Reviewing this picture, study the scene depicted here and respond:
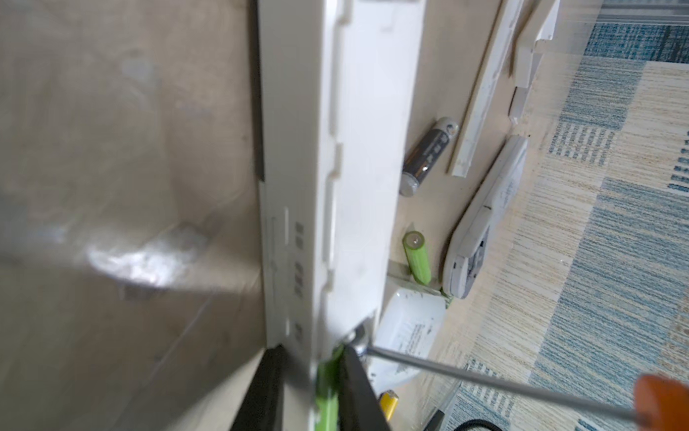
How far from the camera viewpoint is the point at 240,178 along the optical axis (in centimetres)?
7.3

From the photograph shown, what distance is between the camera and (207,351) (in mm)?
85

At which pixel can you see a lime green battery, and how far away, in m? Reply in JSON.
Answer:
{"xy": [326, 408], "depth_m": 0.096}

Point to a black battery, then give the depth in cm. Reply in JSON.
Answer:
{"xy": [426, 156], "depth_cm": 14.3}

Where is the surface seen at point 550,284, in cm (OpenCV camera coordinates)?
(39.4, 11.8, 71.2)

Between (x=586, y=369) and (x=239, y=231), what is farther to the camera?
(x=586, y=369)

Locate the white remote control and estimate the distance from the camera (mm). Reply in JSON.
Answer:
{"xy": [341, 145], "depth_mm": 64}

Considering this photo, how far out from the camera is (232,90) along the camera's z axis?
2.48 inches

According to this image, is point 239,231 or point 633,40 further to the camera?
point 633,40

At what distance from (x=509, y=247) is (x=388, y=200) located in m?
0.69

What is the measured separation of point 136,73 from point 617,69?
873 mm

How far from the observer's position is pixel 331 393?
0.312 feet

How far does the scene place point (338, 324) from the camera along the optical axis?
8.7 cm

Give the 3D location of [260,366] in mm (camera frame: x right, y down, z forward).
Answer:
(-22, 35, 87)

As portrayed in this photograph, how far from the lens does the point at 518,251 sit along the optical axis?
0.74 meters

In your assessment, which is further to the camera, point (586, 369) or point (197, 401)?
point (586, 369)

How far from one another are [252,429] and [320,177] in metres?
0.05

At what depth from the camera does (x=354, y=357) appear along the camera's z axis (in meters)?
0.09

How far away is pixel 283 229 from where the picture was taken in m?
0.08

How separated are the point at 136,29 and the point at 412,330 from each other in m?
0.16
